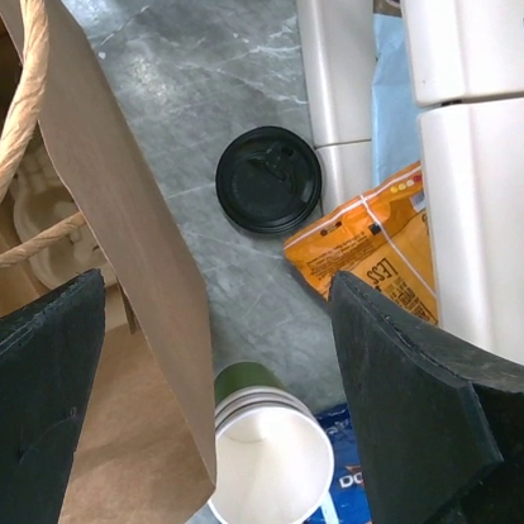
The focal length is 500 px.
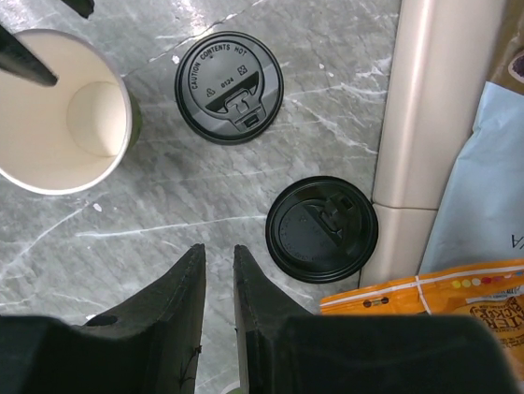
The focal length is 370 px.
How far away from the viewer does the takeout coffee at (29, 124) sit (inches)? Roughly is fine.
about 10 inches
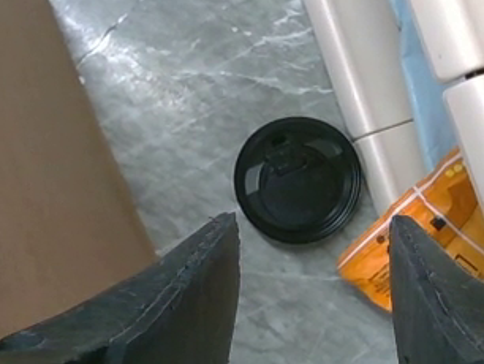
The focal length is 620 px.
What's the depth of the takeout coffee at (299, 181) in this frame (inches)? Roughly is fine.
about 18 inches
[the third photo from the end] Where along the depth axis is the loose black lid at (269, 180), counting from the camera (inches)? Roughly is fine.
about 17 inches
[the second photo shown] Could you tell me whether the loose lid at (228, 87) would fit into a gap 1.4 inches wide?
no
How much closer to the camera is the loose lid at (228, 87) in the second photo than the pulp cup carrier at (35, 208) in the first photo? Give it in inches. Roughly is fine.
5 inches
